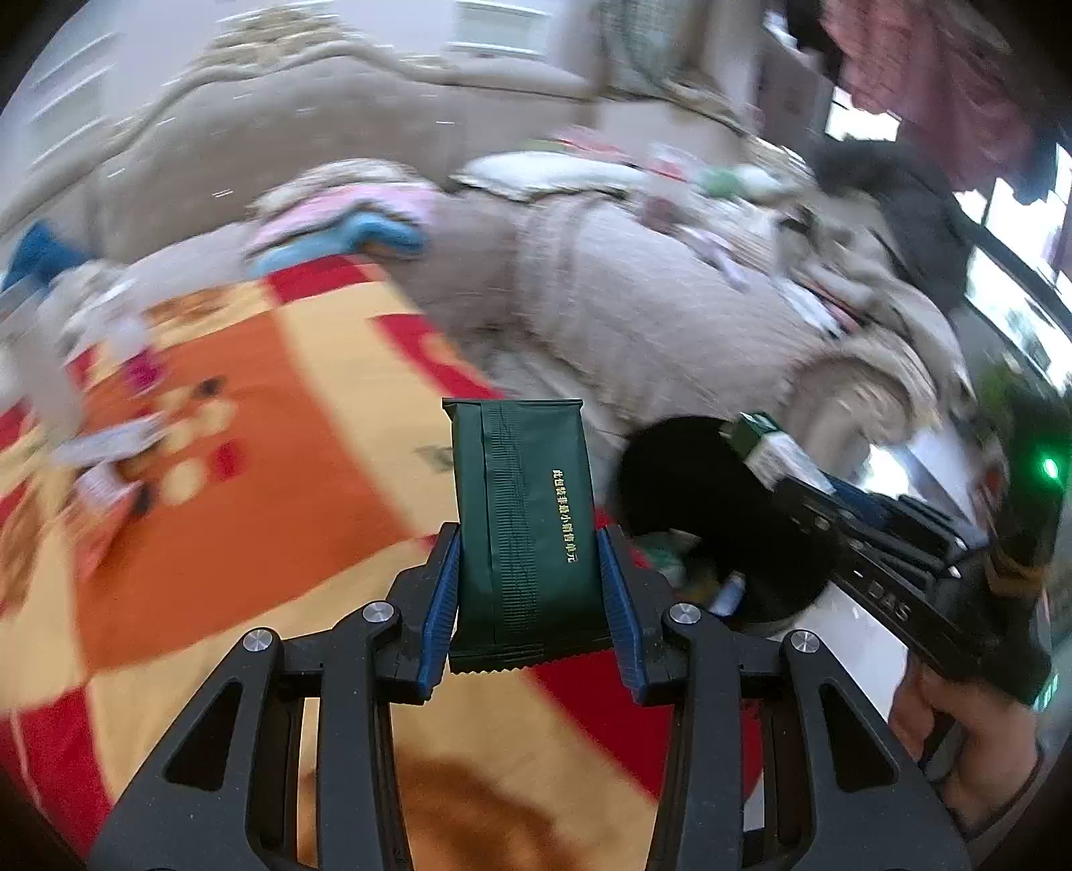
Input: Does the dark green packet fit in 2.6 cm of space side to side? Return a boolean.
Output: False
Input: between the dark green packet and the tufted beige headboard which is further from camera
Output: The tufted beige headboard.
